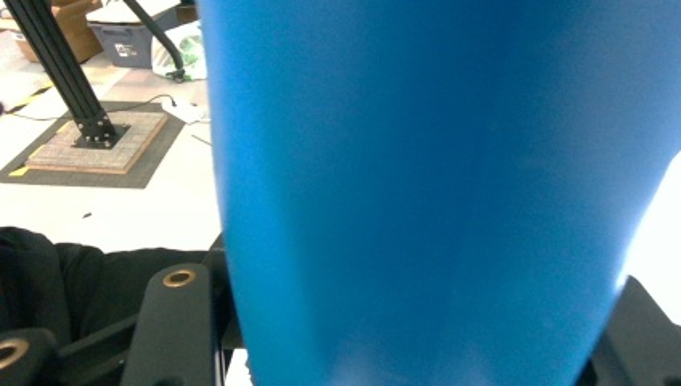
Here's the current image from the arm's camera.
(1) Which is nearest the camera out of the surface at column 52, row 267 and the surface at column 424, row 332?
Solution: The surface at column 424, row 332
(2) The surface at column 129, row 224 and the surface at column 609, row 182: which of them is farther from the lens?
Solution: The surface at column 129, row 224
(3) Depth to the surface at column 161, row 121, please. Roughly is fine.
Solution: ~63 inches
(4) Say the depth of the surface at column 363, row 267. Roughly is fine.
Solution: ~2 inches
